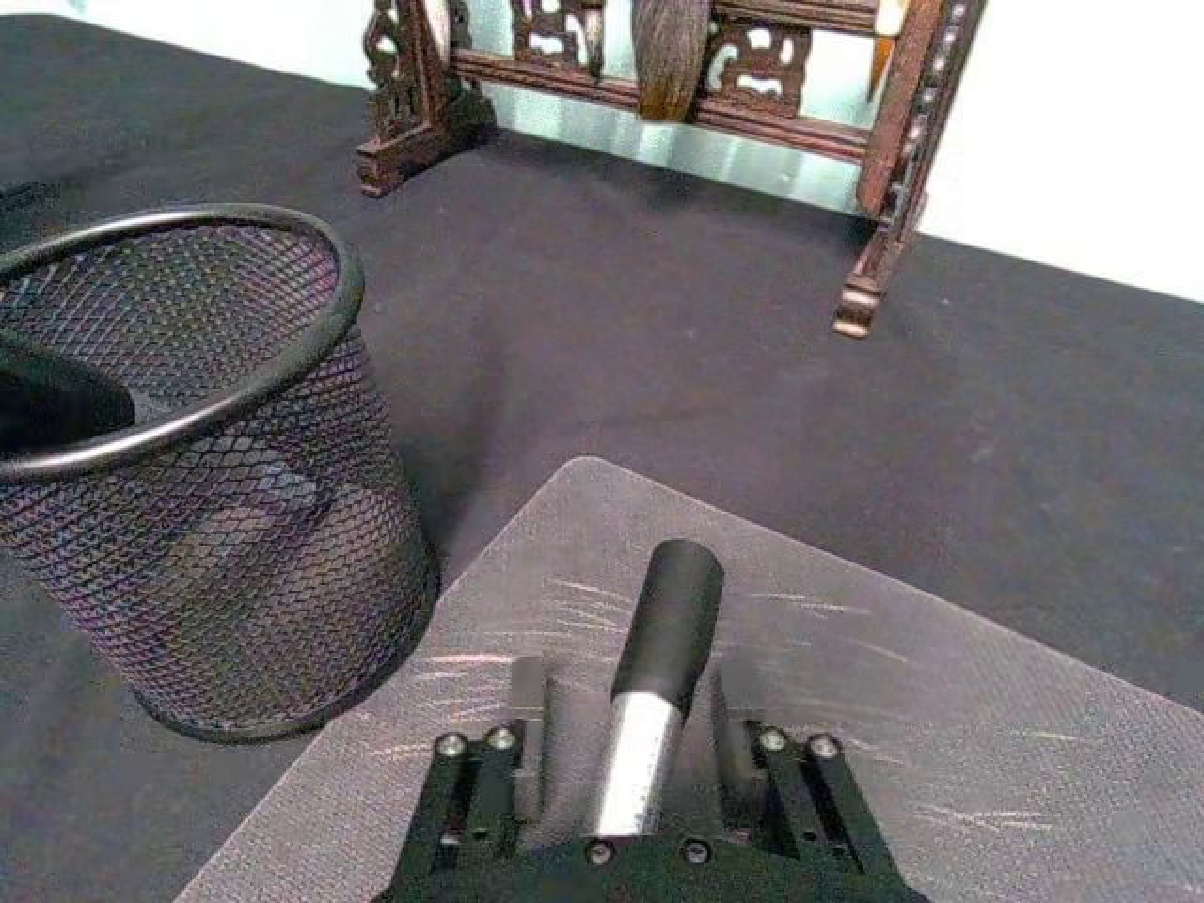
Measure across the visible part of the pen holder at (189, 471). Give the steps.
Real span ≈ 12.6 cm
Edges: (181, 208), (240, 741)
Apparent span = √((240 - 181)² + (741 - 208)²) = 536 px
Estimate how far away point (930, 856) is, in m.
0.159
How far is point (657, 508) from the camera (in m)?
0.229
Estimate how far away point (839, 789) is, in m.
0.127
